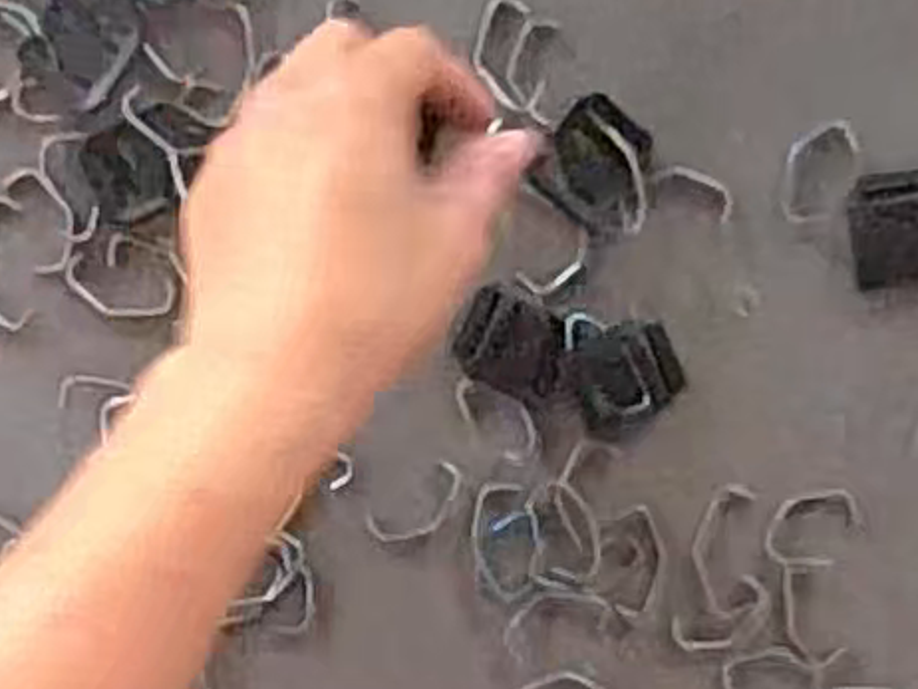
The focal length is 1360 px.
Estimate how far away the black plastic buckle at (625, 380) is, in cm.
42.7
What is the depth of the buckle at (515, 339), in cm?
42.4
